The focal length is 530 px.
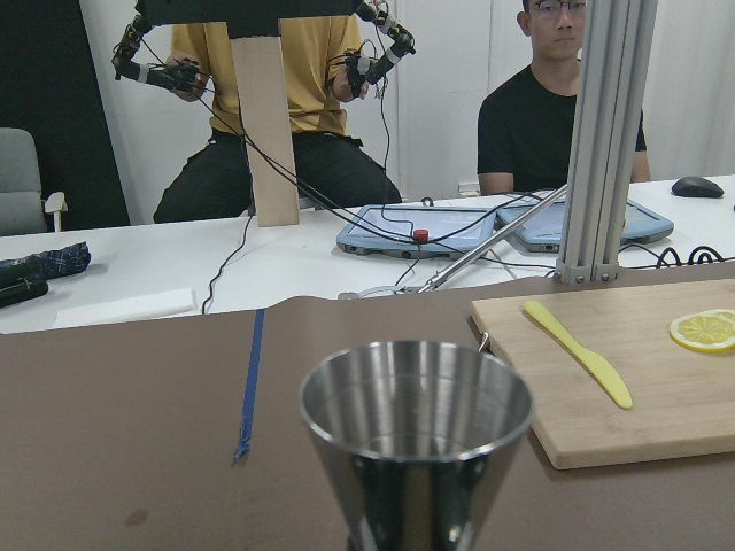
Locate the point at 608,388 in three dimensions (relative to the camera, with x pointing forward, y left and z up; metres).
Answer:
(0.437, -0.196, -0.090)

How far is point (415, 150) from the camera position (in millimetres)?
2515

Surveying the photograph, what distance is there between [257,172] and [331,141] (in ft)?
1.370

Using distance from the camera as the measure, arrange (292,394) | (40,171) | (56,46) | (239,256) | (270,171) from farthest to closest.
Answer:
1. (40,171)
2. (56,46)
3. (270,171)
4. (239,256)
5. (292,394)

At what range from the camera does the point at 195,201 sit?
136.0 centimetres

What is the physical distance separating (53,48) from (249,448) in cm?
217.1

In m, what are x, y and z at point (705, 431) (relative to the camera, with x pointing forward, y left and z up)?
(0.391, -0.248, -0.112)

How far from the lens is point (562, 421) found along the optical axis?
0.408m

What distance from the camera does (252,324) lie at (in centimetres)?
60.6

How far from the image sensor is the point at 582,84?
557mm

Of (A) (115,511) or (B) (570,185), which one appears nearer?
(A) (115,511)

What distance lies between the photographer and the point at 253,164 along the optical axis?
1.156 meters

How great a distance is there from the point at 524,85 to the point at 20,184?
6.189 ft

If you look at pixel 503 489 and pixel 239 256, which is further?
pixel 239 256

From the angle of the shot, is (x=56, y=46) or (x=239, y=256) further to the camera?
(x=56, y=46)

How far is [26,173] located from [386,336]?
2.062 metres

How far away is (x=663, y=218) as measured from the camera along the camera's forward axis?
3.421ft

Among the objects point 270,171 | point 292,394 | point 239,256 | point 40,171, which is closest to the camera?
point 292,394

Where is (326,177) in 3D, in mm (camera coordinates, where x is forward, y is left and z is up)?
(1461, 113, 277)

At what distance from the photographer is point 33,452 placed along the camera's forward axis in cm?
43.2

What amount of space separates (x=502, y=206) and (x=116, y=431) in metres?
0.928

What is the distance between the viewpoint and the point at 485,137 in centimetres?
150.7

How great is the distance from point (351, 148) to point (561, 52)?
0.604 meters
